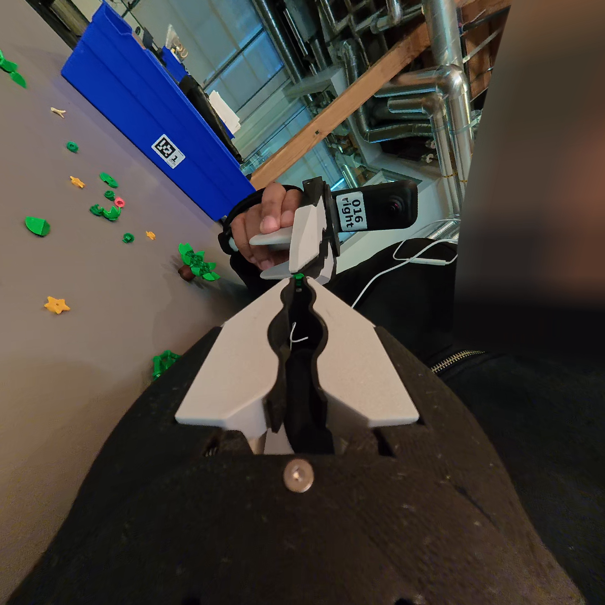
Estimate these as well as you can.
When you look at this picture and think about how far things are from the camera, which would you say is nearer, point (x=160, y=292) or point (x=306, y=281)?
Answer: Point (x=306, y=281).
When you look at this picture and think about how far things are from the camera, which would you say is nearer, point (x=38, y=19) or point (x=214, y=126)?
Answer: Point (x=38, y=19).
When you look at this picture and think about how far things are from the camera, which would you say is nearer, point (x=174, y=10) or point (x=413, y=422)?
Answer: Point (x=413, y=422).
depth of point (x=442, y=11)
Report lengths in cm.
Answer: 195.9cm.
